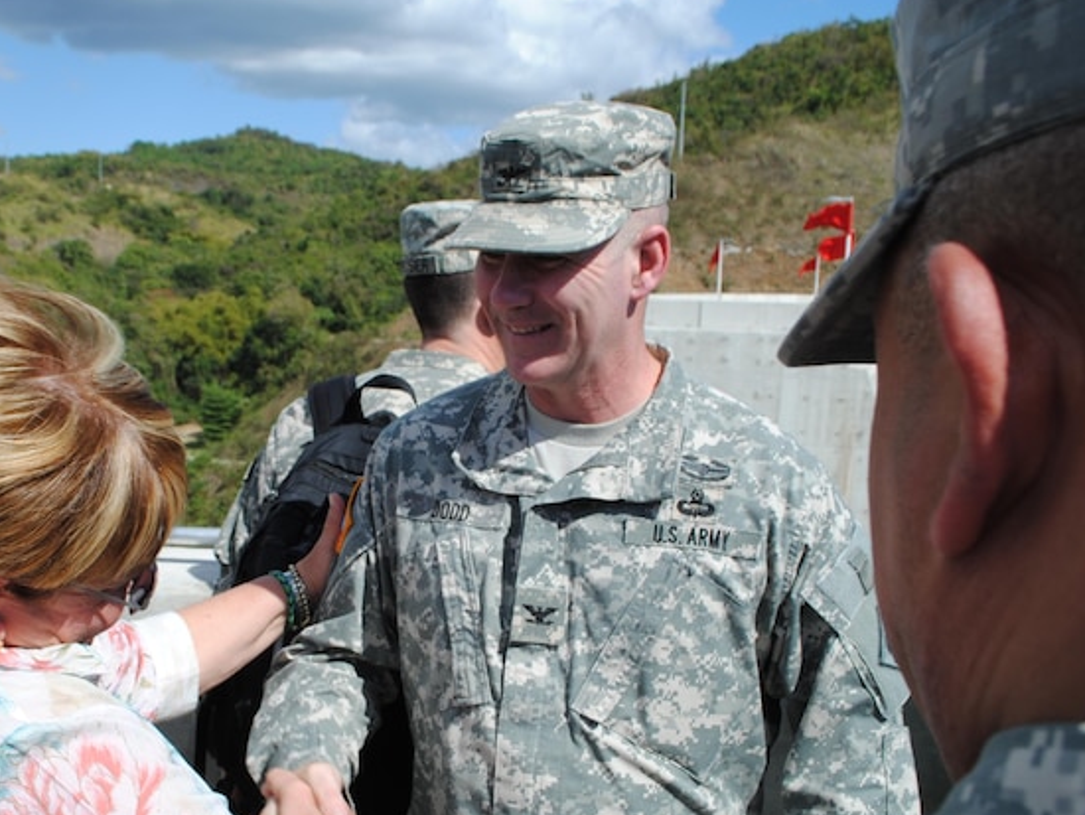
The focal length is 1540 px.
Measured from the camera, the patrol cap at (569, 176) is 1.53 meters away.
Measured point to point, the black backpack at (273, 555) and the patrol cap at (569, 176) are 0.53 meters apart.
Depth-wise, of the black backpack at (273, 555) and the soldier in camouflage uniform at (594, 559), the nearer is the soldier in camouflage uniform.
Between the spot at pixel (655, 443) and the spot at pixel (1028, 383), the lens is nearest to the spot at pixel (1028, 383).
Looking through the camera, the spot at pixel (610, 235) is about 1.52 meters away.
